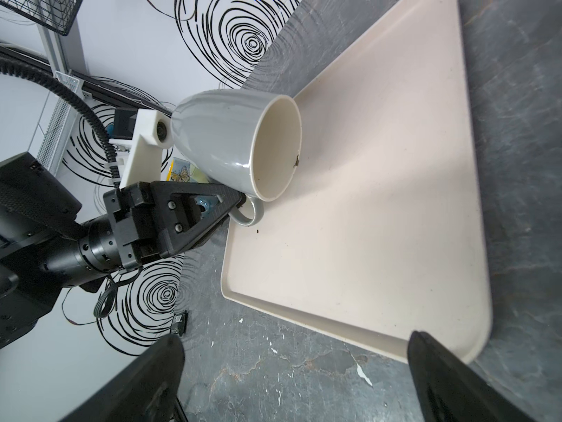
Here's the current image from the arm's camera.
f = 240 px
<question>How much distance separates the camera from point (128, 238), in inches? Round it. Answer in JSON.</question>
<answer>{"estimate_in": 8}</answer>
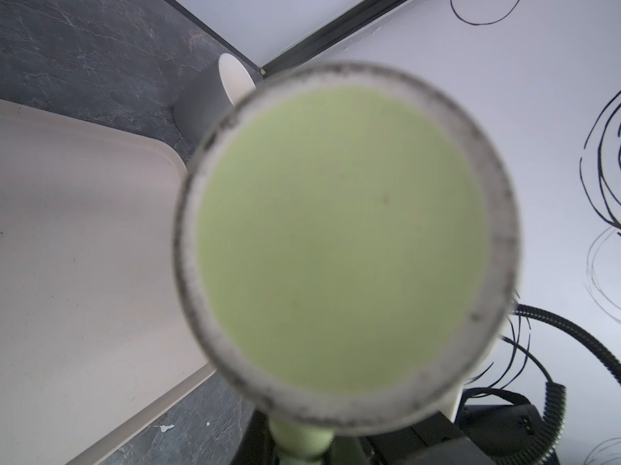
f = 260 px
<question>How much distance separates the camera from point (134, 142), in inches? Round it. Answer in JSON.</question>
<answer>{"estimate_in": 11}</answer>
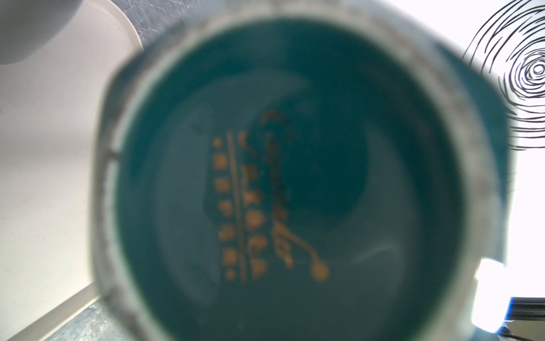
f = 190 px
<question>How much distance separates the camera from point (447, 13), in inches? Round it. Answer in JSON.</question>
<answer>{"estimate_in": 17}</answer>
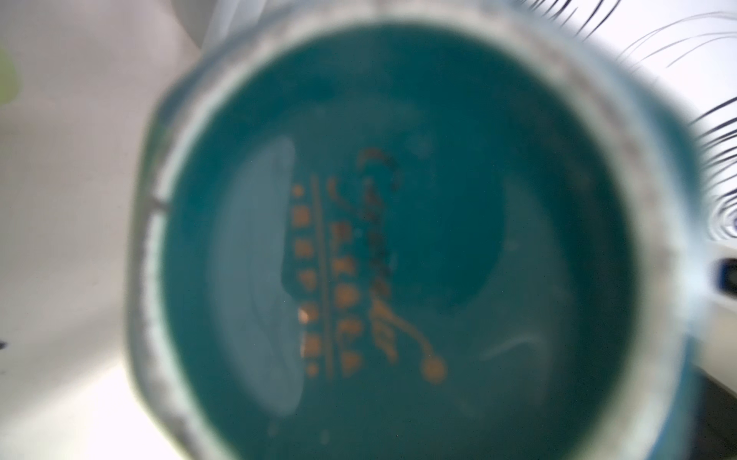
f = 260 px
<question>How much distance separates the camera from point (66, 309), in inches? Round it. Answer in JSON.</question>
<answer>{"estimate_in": 4}</answer>
